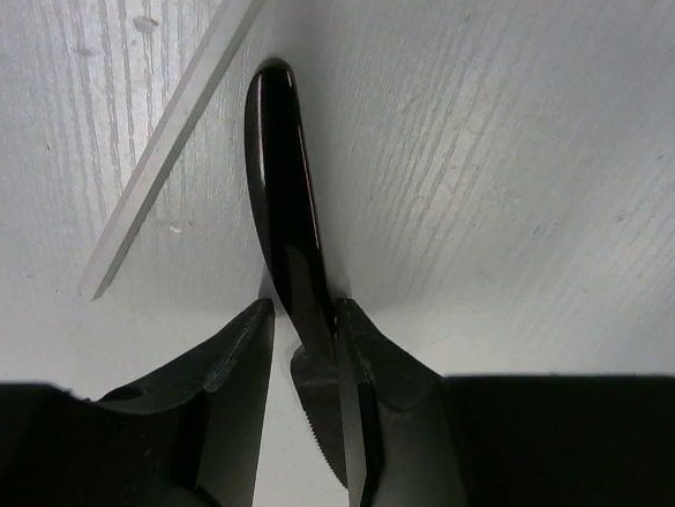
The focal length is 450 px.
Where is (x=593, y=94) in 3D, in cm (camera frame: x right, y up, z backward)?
(6.0, 3.7, -10.6)

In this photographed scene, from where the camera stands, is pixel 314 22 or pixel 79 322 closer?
pixel 314 22

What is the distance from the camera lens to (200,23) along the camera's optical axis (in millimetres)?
92

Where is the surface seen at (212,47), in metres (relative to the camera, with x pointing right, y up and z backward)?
(-0.027, 0.044, -0.095)

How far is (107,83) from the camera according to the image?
98 mm

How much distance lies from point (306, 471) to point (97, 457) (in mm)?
193

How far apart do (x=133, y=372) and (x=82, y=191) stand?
7.6cm

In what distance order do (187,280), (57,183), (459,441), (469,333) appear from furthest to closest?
1. (469,333)
2. (187,280)
3. (57,183)
4. (459,441)

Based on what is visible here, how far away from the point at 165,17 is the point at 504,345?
14.3 centimetres

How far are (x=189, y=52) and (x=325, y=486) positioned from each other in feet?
0.676

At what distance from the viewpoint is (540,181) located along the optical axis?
0.394ft

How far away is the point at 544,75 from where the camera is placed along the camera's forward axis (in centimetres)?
10.3

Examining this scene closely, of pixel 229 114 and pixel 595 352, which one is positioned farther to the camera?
pixel 595 352

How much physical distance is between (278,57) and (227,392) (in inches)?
2.74

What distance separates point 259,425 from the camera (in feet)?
0.395

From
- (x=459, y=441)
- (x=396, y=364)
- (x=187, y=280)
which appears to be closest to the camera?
(x=459, y=441)

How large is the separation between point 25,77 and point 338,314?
9.6cm

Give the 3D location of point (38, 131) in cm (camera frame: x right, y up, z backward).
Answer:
(-7.1, 2.9, -10.4)

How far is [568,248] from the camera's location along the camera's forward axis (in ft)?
0.443

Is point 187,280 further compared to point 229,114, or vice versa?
point 187,280

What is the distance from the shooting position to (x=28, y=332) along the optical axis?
5.70 inches

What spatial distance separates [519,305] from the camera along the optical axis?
5.86 inches

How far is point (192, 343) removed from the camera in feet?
0.500
